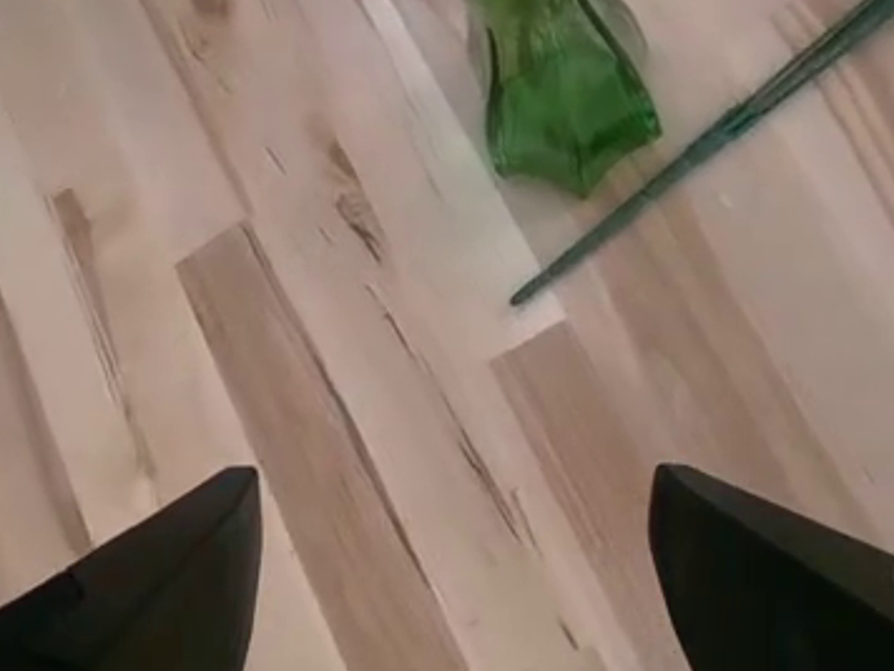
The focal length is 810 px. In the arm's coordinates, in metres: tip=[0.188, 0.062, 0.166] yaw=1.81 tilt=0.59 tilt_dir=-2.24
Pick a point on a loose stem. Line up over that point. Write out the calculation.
Loose stem: at (704, 147)
Spot straight below the gripper: (624, 458)
Offset right in the image ≈ 0.030 m
Offset up in the image ≈ 0.105 m
Image right, in the arm's axes = (cos(yaw), sin(yaw)) = (cos(1.81), sin(1.81)) = (-0.237, 0.972)
Image up, in the arm's axes = (-sin(yaw), cos(yaw)) = (-0.972, -0.237)
Move = offset right · image right + offset up · image up = 0.030 · (-0.237, 0.972) + 0.105 · (-0.972, -0.237) = (-0.109, 0.004) m
New position = tip + move = (0.188, 0.062) + (-0.109, 0.004) = (0.079, 0.066) m
Distance to move = √((-0.109)² + 0.004²) = 0.109 m
Already lined up (within 0.02 m)? 0.109 ≥ 0.02, so no
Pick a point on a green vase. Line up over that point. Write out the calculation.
Green vase: at (548, 59)
Spot straight below the gripper: (624, 458)
Offset right in the image ≈ -0.011 m
Offset up in the image ≈ 0.118 m
Image right, in the arm's axes = (cos(yaw), sin(yaw)) = (cos(1.81), sin(1.81)) = (-0.237, 0.972)
Image up, in the arm's axes = (-sin(yaw), cos(yaw)) = (-0.972, -0.237)
Move = offset right · image right + offset up · image up = -0.011 · (-0.237, 0.972) + 0.118 · (-0.972, -0.237) = (-0.112, -0.039) m
New position = tip + move = (0.188, 0.062) + (-0.112, -0.039) = (0.076, 0.023) m
Distance to move = √((-0.112)² + (-0.039)²) = 0.119 m
Already lined up (within 0.02 m)? 0.119 ≥ 0.02, so no
